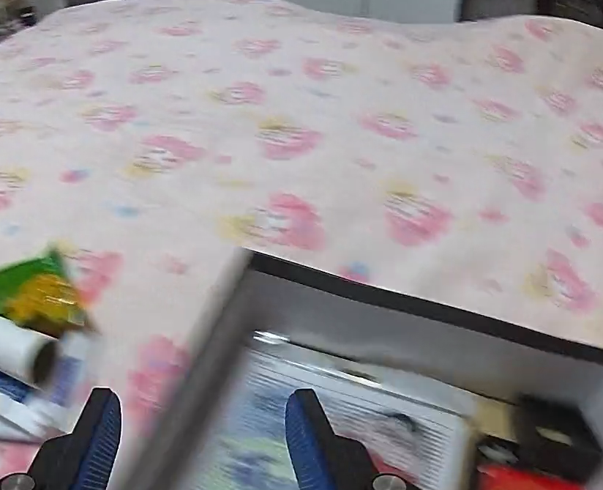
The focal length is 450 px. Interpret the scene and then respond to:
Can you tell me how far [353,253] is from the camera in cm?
43.9

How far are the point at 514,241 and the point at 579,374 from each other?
22.0 centimetres

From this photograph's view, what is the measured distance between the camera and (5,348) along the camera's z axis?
0.905ft

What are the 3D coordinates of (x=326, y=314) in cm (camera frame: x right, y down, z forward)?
(1.8, 4.7, 30.4)

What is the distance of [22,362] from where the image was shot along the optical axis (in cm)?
27.1

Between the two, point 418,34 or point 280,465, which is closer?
point 280,465

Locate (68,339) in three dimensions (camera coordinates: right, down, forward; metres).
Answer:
(-0.189, 0.077, 0.328)

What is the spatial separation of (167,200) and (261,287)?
221 mm

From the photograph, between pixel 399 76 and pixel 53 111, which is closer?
pixel 53 111

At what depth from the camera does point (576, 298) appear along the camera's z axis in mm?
414

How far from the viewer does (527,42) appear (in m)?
0.821

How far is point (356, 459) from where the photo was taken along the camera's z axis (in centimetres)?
8.8

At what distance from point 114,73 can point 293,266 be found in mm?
637

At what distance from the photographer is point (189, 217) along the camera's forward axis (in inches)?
17.94

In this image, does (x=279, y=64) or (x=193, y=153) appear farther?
(x=279, y=64)

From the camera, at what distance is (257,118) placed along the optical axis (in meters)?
0.612

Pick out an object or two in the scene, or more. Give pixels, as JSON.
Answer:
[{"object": "large printed sheet", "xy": [281, 470]}, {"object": "container", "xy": [596, 367]}, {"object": "small black box", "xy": [556, 432]}]

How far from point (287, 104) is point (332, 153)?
140 millimetres
